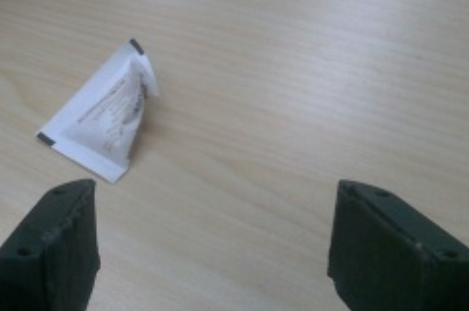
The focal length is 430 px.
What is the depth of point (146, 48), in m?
0.249
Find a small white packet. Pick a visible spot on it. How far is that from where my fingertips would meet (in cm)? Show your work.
Where the fingertips would meet: at (208, 203), depth: about 11.2 cm
Small white packet: at (99, 113), depth: about 20.0 cm
Forward = object depth - fingertip depth = 20.0 - 11.2 = 8.8 cm
Right of the fingertips: about -4.4 cm
Down from the fingertips: about -3.7 cm
Distance = sqrt(forward^2 + right^2 + down^2) = sqrt(8.8^2 + (-4.4)^2 + (-3.7)^2) = 10.5 cm
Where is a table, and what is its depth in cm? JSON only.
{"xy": [367, 69], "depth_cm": 23.1}
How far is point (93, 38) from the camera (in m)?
0.257
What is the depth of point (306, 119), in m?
0.207
